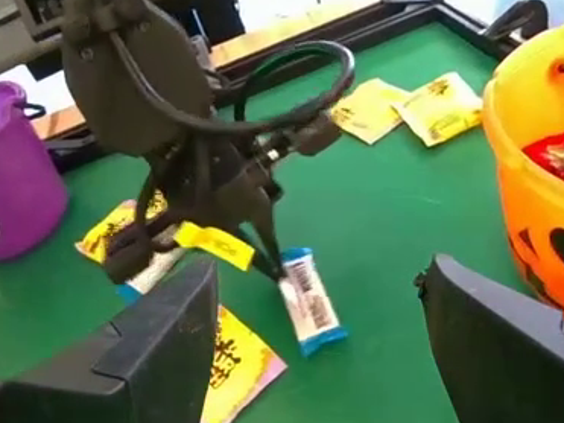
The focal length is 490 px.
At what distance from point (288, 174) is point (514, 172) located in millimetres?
268

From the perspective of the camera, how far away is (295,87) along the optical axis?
588 mm

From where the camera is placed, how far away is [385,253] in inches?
14.92

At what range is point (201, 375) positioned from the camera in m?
0.088

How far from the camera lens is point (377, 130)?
1.579 feet

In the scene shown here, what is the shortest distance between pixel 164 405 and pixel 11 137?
17.45 inches

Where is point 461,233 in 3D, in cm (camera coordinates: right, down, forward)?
(13.5, 1.6, 37.1)

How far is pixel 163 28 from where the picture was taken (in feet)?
0.726

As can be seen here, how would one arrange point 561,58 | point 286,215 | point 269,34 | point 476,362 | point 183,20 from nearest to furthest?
point 476,362
point 561,58
point 286,215
point 269,34
point 183,20

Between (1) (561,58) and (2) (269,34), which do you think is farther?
(2) (269,34)

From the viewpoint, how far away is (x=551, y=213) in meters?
0.226

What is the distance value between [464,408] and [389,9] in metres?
0.620

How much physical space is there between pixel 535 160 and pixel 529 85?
4.8cm

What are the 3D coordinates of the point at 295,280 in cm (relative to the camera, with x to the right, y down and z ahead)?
(1.0, 5.0, 36.3)

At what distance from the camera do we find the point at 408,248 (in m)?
0.376

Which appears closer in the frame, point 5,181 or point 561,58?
point 561,58

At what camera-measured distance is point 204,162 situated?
0.276 m

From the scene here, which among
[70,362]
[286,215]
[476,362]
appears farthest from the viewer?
[286,215]

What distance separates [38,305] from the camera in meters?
0.445

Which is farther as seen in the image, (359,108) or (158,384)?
(359,108)

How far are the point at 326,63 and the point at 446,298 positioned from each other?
1.791 ft

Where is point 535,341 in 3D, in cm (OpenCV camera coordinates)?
(3.5, 1.8, 6.8)
